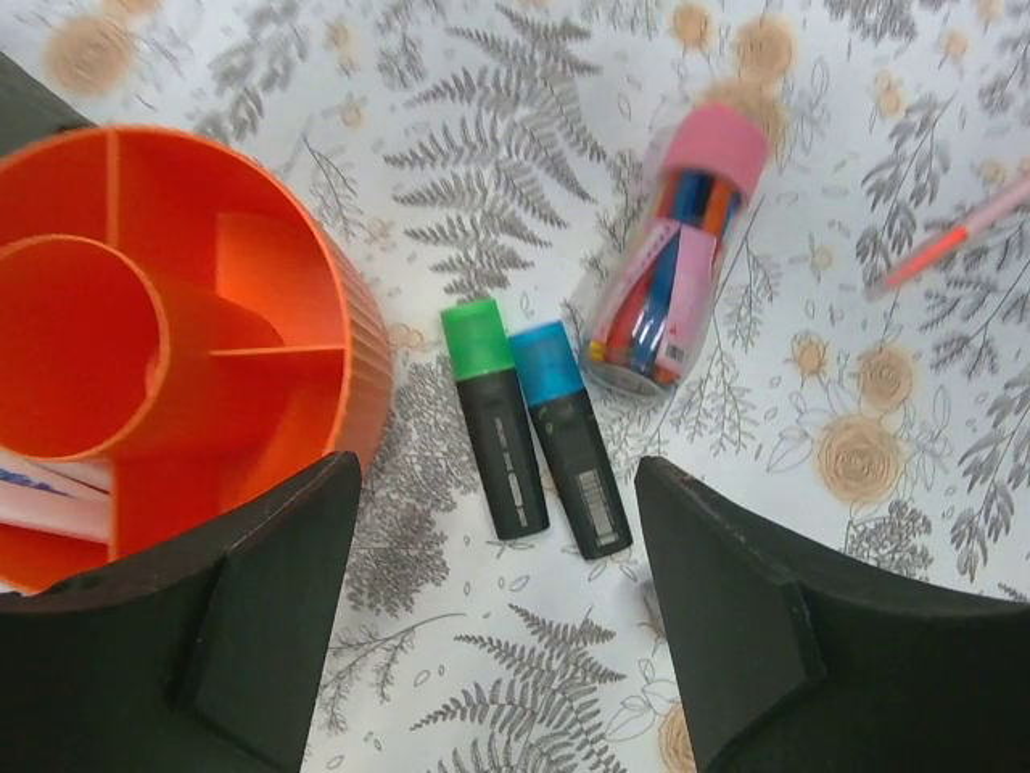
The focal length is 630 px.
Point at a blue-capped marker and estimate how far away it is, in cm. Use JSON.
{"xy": [556, 395], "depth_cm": 27.6}
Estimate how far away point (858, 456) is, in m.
0.296
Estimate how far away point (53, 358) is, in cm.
19.9
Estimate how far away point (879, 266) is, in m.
0.305
